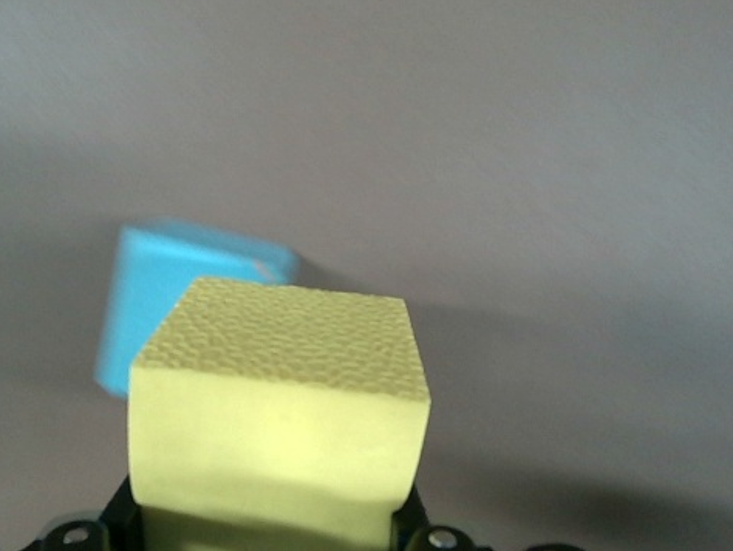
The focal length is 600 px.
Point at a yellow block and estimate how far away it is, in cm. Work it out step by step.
Position in the image: (280, 398)
Opposite edges: (129, 442), (413, 476)
Size in the image = √((413 − 129)² + (476 − 442)²) = 286 px
Physical size ≈ 5.8 cm
Distance = focal length × physical size ÷ size in the image = 600 × 5.8 ÷ 286 = 12.2 cm
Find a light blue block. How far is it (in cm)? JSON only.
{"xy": [167, 253], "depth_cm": 21.6}
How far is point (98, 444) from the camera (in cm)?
29.2
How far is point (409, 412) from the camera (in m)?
0.116
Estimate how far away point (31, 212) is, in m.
0.273
